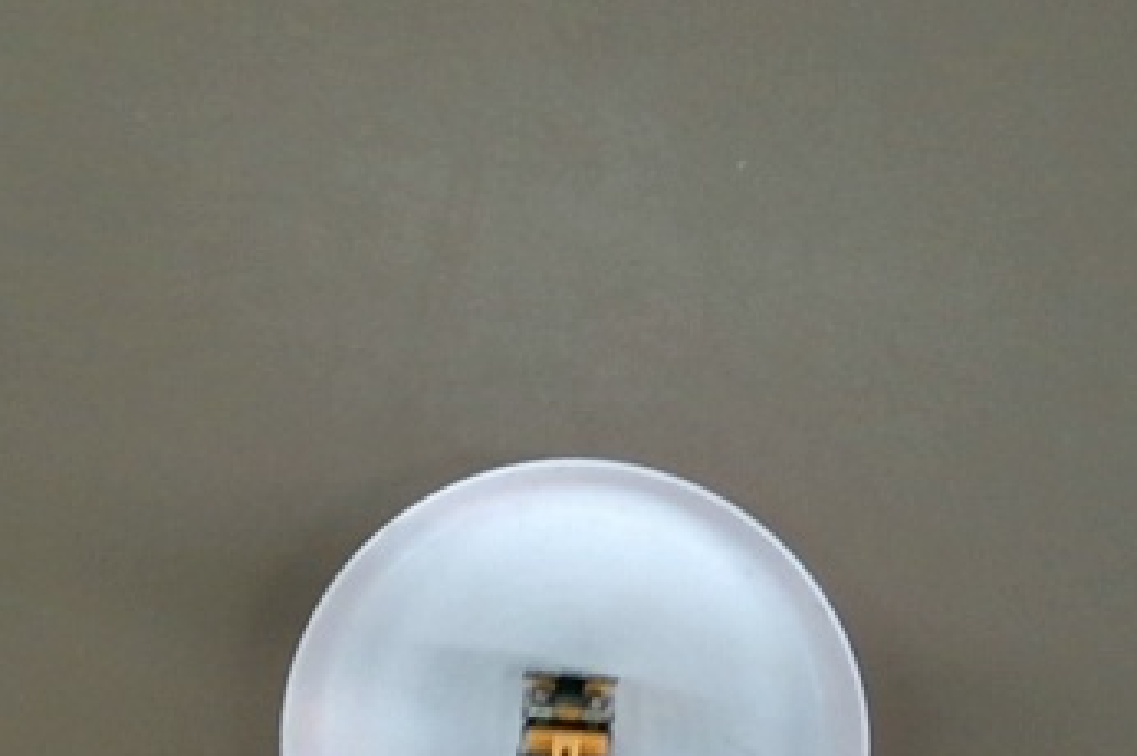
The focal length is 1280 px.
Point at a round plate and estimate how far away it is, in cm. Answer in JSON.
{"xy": [580, 567], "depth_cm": 40.7}
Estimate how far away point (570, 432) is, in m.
0.410
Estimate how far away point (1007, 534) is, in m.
0.404
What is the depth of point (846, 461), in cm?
40.5
